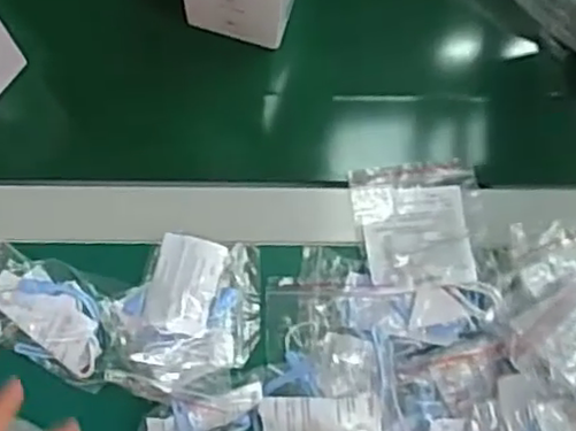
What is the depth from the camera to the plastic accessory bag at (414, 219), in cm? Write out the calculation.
Edges: (354, 225), (475, 225)
Actual size parallel to the image plane ≈ 8.6 cm
Apparent size = 475 − 354 = 121 px
Focal length ≈ 750 px
Depth = focal length × actual size / apparent size = 750 × 8.6 / 121 = 53.3 cm
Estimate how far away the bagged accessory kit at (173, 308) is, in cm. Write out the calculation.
Edges: (178, 234), (178, 398)
Actual size parallel to the image plane ≈ 11.5 cm
Apparent size = 398 − 234 = 164 px
Depth = focal length × actual size / apparent size = 750 × 11.5 / 164 = 52.6 cm
